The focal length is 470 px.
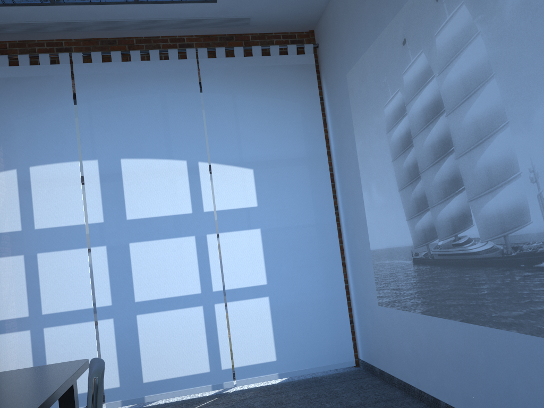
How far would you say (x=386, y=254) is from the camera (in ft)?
14.2

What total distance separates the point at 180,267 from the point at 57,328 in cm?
136

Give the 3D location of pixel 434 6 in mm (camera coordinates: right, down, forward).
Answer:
(1093, -1454, 3159)

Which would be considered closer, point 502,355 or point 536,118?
point 536,118

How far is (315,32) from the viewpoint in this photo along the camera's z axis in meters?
5.63

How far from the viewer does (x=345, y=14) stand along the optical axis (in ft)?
15.4

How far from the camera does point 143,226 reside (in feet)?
16.5

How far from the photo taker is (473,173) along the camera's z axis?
2944 millimetres

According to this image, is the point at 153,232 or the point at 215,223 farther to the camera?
the point at 215,223

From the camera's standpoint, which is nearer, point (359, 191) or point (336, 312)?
point (359, 191)

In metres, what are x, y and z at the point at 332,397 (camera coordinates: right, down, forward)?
(0.56, 1.62, 4.38)

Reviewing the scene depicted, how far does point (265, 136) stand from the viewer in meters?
5.35

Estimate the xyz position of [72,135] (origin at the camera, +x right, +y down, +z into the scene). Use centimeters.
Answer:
(-211, -92, 497)

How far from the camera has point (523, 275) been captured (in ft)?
8.55

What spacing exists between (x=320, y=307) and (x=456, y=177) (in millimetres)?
2580

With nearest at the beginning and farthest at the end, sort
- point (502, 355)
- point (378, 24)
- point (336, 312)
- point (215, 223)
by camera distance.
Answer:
point (502, 355)
point (378, 24)
point (336, 312)
point (215, 223)

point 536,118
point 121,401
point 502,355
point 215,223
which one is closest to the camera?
point 536,118

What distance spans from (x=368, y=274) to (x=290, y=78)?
243 centimetres

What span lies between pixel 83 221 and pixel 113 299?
2.86ft

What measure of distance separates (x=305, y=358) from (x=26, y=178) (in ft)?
11.5

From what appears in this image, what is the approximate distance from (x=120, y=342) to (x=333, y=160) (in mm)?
3073

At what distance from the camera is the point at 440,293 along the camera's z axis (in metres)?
3.48

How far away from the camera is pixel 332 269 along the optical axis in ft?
17.5
